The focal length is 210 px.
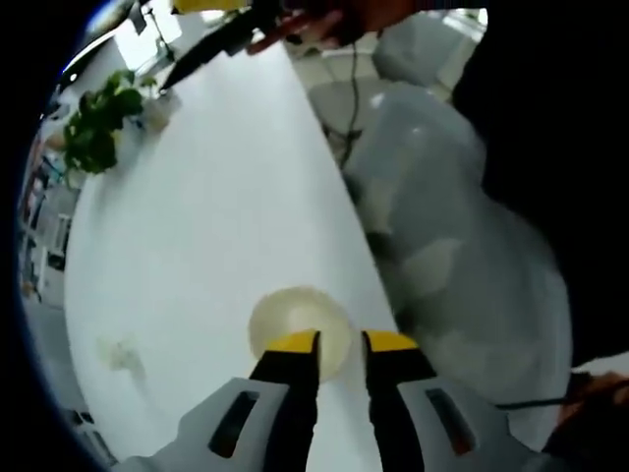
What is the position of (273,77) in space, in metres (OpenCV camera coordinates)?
(-0.167, -0.439, 0.411)

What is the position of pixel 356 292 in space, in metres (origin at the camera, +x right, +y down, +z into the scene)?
(0.024, 0.059, 0.241)

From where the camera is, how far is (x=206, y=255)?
0.852ft

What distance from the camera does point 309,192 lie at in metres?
0.285

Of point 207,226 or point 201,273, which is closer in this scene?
point 201,273

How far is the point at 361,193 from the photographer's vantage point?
0.281m

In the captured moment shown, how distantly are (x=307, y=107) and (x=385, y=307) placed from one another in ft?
1.244

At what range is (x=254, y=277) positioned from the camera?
249 millimetres

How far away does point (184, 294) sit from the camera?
0.241 m

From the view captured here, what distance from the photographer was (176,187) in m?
0.304

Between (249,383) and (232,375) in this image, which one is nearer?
(249,383)

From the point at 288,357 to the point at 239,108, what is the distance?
1.630 feet

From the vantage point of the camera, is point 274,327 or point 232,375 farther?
point 232,375

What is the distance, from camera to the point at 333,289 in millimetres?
243

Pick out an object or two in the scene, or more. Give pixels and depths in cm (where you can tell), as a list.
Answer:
- potted green plant (97, 124)
- white table (217, 226): 27.3 cm
- white paper cup (296, 320)

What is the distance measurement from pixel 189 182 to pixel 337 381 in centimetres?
39.9

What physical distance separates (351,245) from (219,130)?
0.369 meters

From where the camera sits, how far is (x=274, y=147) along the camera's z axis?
1.037 feet
